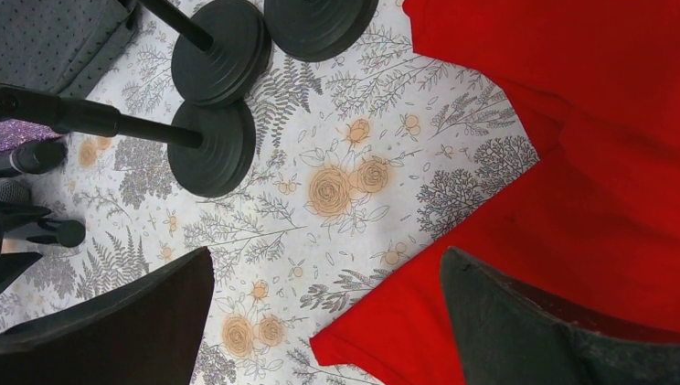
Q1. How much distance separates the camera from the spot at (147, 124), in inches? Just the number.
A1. 12.7

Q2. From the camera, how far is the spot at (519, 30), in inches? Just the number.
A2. 9.1

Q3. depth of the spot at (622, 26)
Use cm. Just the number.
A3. 18.1

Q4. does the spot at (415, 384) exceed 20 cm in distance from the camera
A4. Yes

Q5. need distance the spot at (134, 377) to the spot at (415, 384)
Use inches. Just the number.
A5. 9.9

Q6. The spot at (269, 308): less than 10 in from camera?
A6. No

